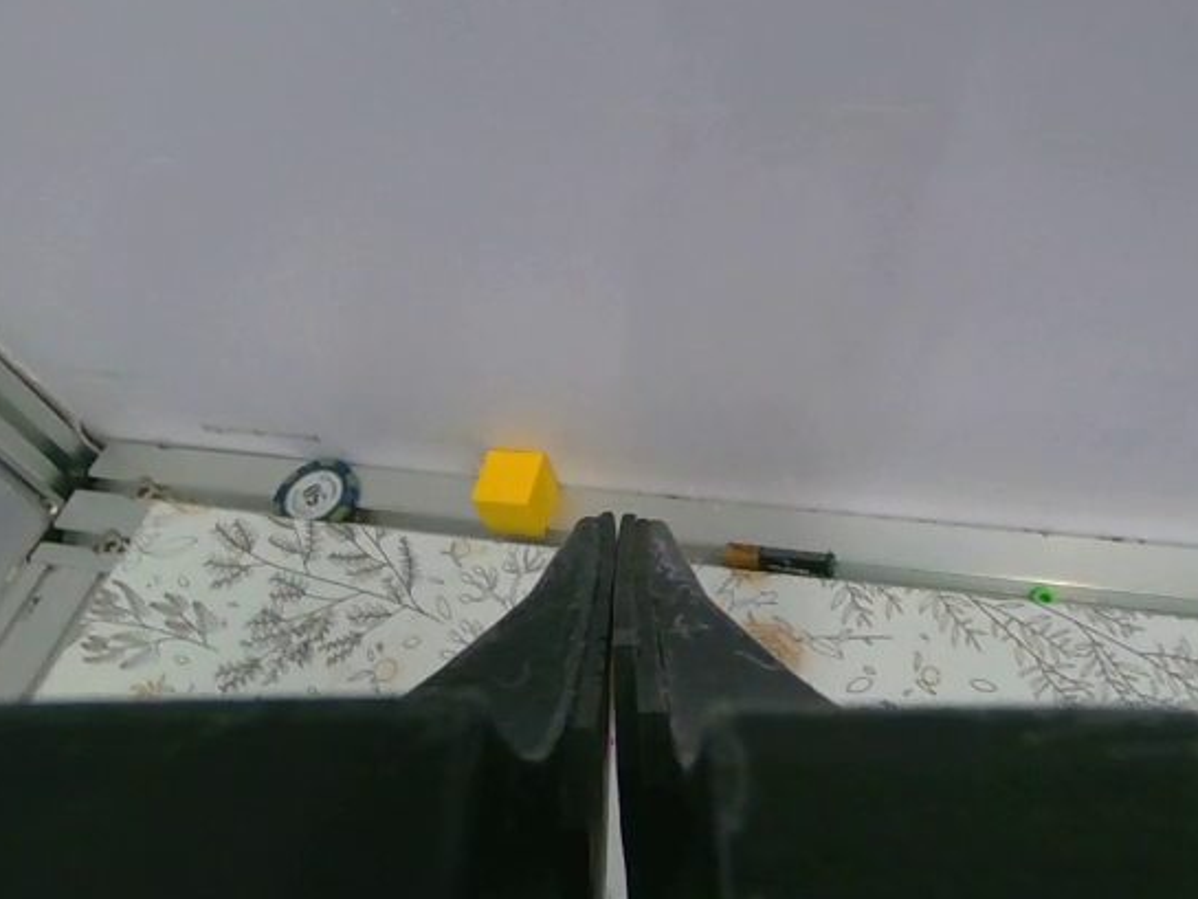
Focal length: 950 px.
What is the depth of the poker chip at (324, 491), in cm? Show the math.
Physical span ≈ 4.0 cm
Edges: (275, 491), (359, 491)
Apparent span = 359 - 275 = 84 px
Depth = focal length × physical span / apparent span = 950 × 4.0 / 84 = 45.2 cm
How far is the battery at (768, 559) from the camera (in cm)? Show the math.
Physical span ≈ 4.2 cm
Edges: (724, 555), (836, 565)
Apparent span = √((836 - 724)² + (565 - 555)²) = 112 px
Depth = focal length × physical span / apparent span = 950 × 4.2 / 112 = 35.6 cm
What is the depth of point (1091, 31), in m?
0.198
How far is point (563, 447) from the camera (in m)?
0.383
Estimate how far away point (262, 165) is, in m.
0.290
